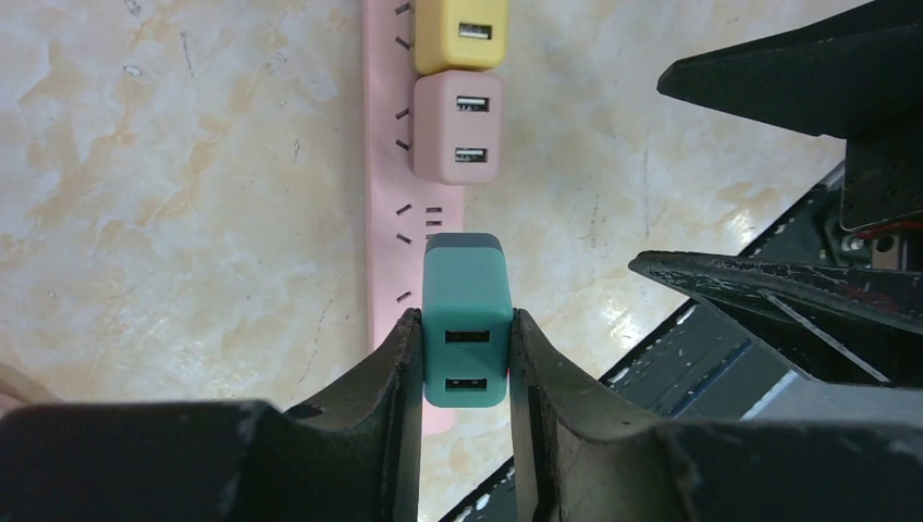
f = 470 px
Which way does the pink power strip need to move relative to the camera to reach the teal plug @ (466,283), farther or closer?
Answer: closer
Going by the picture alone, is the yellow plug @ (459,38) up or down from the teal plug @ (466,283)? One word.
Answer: up
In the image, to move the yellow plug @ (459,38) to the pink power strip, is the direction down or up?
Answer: down
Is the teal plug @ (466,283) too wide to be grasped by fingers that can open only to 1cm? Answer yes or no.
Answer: yes
